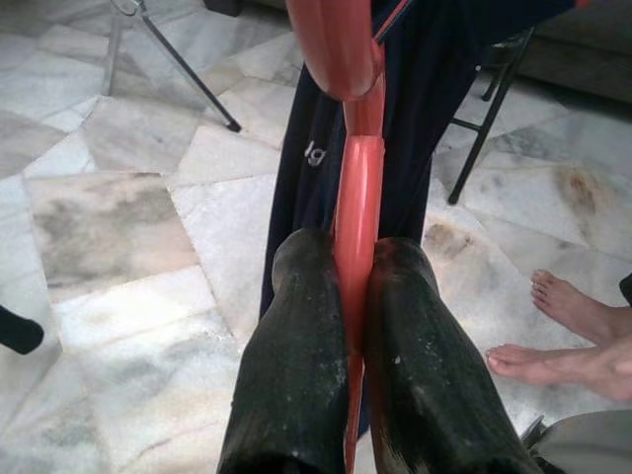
[INFO] range to the red bar near (354, 198) (inches): 3
[INFO] depth at point (31, 247) (inches): 33
[INFO] point (133, 421) depth estimate (inches): 27
[INFO] depth reading for point (595, 37) (inches): 36
[INFO] point (24, 109) distance from lens (inches): 41
[INFO] point (26, 191) distance from lens (inches): 36
[INFO] 3D distance between point (24, 109) and point (26, 191) (inches): 11
